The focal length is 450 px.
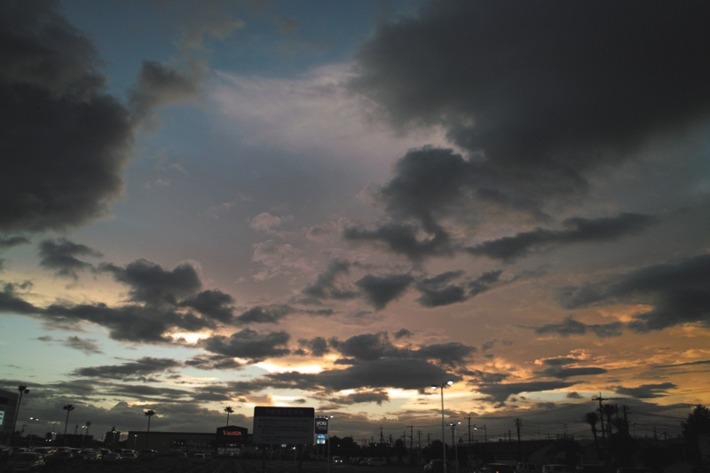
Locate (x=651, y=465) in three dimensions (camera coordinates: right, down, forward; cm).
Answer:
(4241, 3271, 6494)

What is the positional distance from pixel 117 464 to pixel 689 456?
94.3 m

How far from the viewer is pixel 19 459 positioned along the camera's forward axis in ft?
124

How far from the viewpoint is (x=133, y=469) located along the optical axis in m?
56.2

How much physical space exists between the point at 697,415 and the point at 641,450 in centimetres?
1092

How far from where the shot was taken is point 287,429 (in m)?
32.5

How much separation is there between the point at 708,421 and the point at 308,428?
2731 inches

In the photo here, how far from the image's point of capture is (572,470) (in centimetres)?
5122

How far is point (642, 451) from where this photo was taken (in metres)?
68.6

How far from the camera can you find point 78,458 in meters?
79.9

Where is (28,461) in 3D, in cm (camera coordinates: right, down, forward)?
(-2726, 1884, 3800)

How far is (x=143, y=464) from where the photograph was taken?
73438 millimetres

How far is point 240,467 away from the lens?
7906 centimetres

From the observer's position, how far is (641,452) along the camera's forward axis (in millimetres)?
68875

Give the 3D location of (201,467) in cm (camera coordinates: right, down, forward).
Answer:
(-2412, 3636, 7162)

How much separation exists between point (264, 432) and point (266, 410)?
1.53 m

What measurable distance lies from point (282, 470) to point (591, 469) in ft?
147
